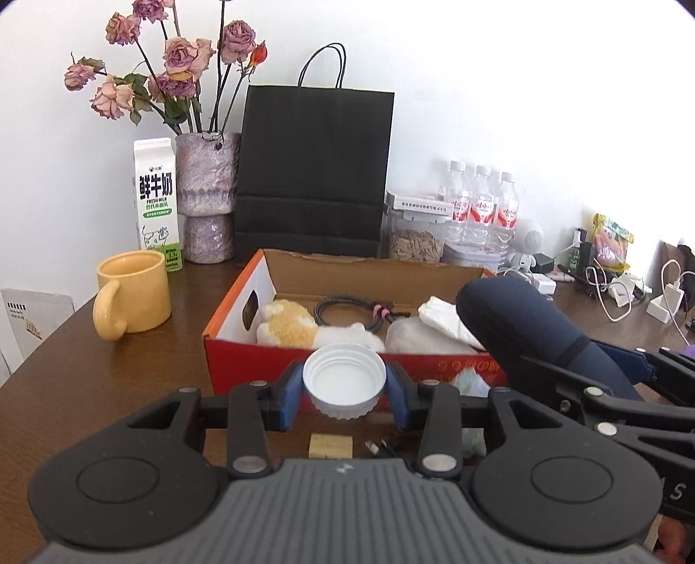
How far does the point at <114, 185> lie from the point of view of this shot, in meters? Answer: ~0.573 meters.
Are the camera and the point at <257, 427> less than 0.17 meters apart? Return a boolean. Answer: True
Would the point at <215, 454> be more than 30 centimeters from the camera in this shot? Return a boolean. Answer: False
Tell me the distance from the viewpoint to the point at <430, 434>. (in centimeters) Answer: ~7.1 centimeters.
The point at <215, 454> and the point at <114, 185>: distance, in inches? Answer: ~26.4 inches.
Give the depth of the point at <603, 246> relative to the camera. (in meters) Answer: ~0.673 meters.
